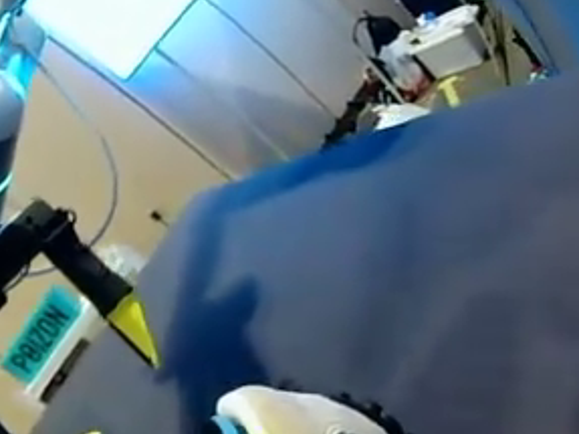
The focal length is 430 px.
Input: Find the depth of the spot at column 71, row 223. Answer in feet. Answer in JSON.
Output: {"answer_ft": 0.7}
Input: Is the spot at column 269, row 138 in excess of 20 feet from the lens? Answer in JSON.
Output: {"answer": false}
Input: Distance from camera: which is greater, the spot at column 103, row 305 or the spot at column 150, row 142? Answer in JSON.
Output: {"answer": "spot at column 150, row 142"}
